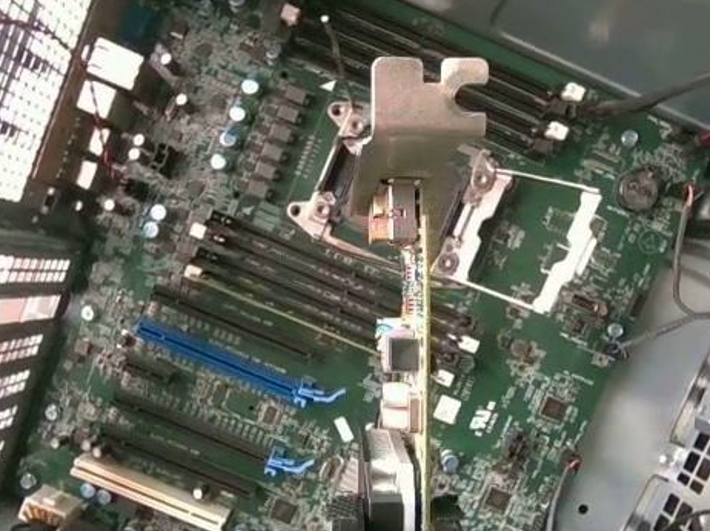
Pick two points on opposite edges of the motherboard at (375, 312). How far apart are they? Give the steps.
True span ≈ 28.3 cm
Endpoints: (99, 207), (599, 397)
Span in the image = √((599 − 99)² + (397 − 207)²) = 535 px
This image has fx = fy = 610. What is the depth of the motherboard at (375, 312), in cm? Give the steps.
Distance from the camera = focal length × true span ÷ span in the image = 610 × 28.3 ÷ 535 = 32.3 cm
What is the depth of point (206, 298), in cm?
32.4
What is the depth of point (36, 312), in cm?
29.8
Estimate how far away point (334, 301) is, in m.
0.322
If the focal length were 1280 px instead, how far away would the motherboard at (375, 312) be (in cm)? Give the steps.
Distance from the camera = focal length × true span ÷ span in the image = 1280 × 28.3 ÷ 535 = 67.7 cm
